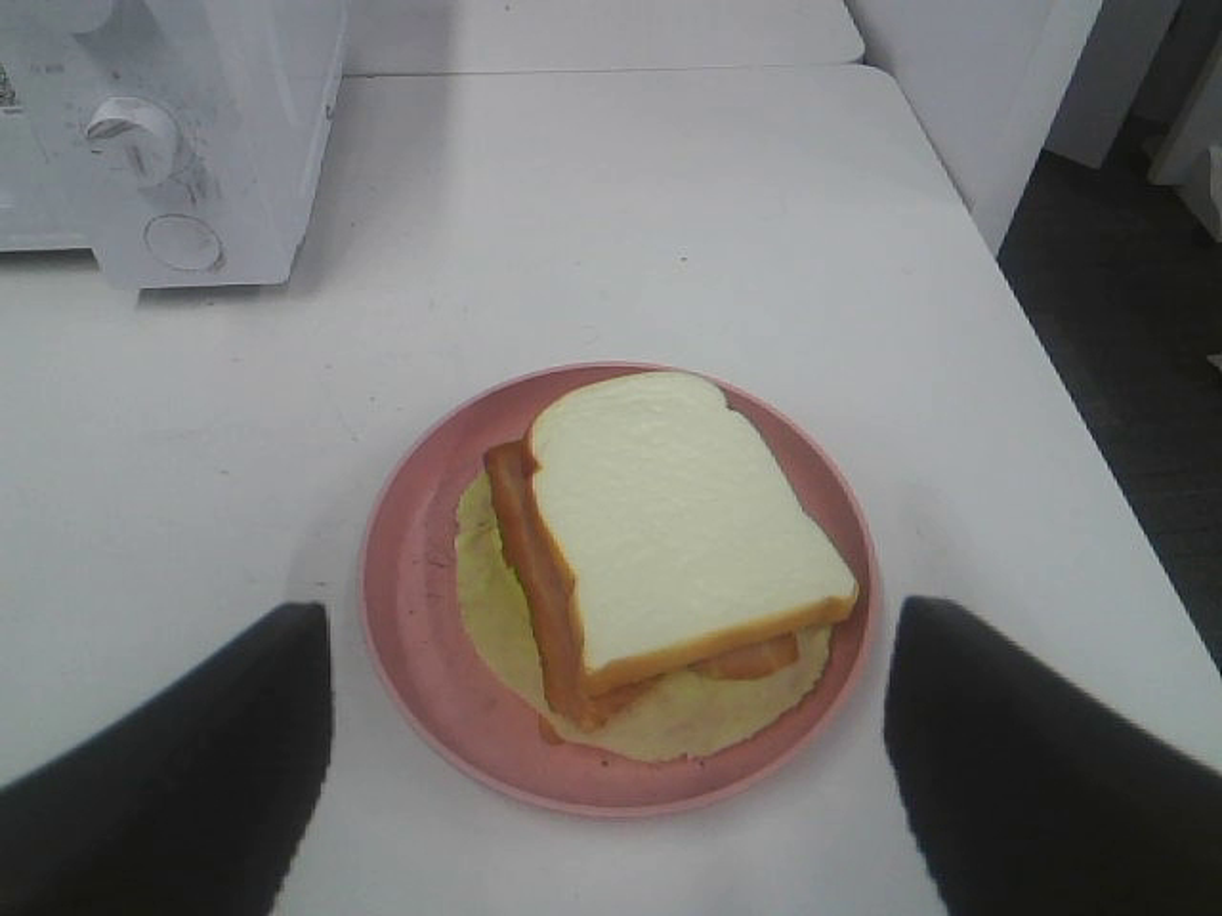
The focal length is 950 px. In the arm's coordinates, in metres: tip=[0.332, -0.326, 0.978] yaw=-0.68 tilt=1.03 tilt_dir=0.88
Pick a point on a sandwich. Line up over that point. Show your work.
Sandwich: pixel (669, 525)
Spot straight below the gripper: below the image
Error right in the image ≈ 0.031 m
Error up in the image ≈ 0.147 m
Image right, in the arm's axes = (cos(yaw), sin(yaw)) = (cos(-0.68), sin(-0.68)) = (0.778, -0.629)
Image up, in the arm's axes = (-sin(yaw), cos(yaw)) = (0.629, 0.778)
Move = error right × image right + error up × image up = 0.031 × (0.778, -0.629) + 0.147 × (0.629, 0.778) = (0.117, 0.095) m
Goal = tip + move = (0.332, -0.326) + (0.117, 0.095) = (0.449, -0.231) m
Distance to move = √(0.117² + 0.095²) = 0.151 m
Lined up already (within 0.02 m)? 0.151 ≥ 0.02, so no
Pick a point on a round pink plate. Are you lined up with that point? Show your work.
Round pink plate: pixel (411, 575)
Spot straight below the gripper: below the image
Error right in the image ≈ -0.075 m
Error up in the image ≈ 0.149 m
Image right, in the arm's axes = (cos(yaw), sin(yaw)) = (cos(-0.68), sin(-0.68)) = (0.778, -0.629)
Image up, in the arm's axes = (-sin(yaw), cos(yaw)) = (0.629, 0.778)
Move = error right × image right + error up × image up = -0.075 × (0.778, -0.629) + 0.149 × (0.629, 0.778) = (0.035, 0.163) m
Goal = tip + move = (0.332, -0.326) + (0.035, 0.163) = (0.367, -0.163) m
Distance to move = √(0.035² + 0.163²) = 0.167 m
Lined up (within 0.02 m)? 0.167 ≥ 0.02, so no
